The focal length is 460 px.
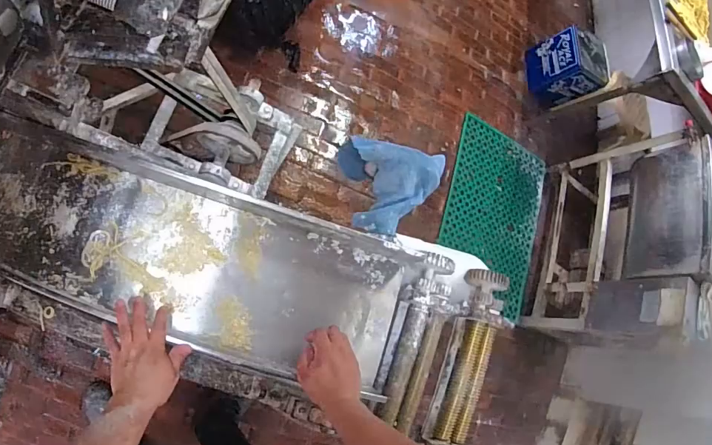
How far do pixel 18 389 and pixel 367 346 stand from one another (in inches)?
42.67

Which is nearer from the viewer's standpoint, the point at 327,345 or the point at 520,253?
the point at 327,345

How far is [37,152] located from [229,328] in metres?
0.478

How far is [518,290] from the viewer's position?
1.917 m

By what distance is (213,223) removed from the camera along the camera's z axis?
762 millimetres

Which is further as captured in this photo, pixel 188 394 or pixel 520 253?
pixel 520 253

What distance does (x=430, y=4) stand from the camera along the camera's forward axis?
195.3 centimetres

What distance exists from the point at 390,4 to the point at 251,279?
151.1cm

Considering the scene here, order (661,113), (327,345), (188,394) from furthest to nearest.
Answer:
(661,113), (188,394), (327,345)

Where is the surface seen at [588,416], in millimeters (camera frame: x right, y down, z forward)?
(1143, 907, 1826)

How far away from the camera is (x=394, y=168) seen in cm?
85.1

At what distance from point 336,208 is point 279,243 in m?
0.749

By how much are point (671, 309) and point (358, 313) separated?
1.155 m

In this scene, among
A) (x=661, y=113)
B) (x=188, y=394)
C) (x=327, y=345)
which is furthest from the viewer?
(x=661, y=113)

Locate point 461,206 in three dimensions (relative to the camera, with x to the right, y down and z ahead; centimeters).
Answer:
(42.9, -6.2, 181.5)

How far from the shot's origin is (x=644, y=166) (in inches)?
63.18

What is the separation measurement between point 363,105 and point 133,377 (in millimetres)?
1336

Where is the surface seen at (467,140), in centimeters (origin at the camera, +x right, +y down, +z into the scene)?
(48.3, -33.9, 188.3)

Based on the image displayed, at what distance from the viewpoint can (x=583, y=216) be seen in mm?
2073

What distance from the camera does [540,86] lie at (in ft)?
6.633

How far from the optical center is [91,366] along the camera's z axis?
3.835 feet

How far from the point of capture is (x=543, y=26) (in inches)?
92.14
